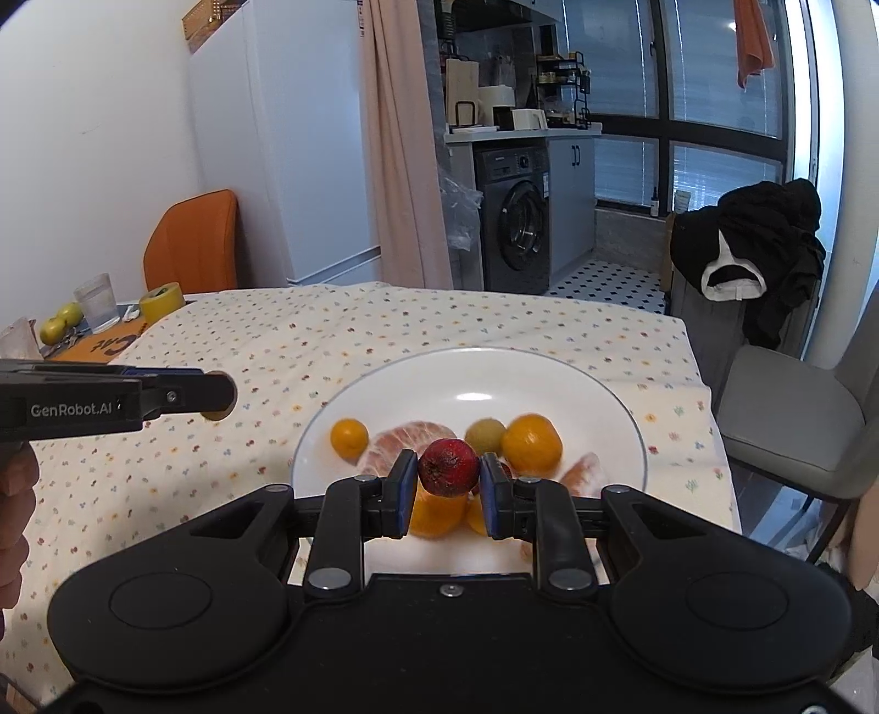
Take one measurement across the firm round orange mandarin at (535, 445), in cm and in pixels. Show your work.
Physical span ≈ 3.5 cm
Opposite edges: (502, 445), (562, 445)
Span in pixels = 562 - 502 = 60 px
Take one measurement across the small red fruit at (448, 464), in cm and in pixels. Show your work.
Physical span ≈ 2.0 cm
Opposite edges: (448, 439), (448, 497)
Span in pixels = 497 - 439 = 58 px
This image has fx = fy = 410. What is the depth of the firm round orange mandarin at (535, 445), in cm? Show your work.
Distance from the camera = focal length * physical span / span in pixels = 410 * 3.5 / 60 = 23.9 cm
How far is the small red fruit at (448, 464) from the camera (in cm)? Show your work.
Distance from the camera = focal length * physical span / span in pixels = 410 * 2.0 / 58 = 14.1 cm
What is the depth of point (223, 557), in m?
0.056
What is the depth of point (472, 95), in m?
1.462
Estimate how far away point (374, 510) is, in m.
0.093
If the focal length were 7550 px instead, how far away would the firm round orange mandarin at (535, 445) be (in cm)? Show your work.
Distance from the camera = focal length * physical span / span in pixels = 7550 * 3.5 / 60 = 440.4 cm
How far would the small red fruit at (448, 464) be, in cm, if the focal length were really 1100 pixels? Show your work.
Distance from the camera = focal length * physical span / span in pixels = 1100 * 2.0 / 58 = 37.9 cm
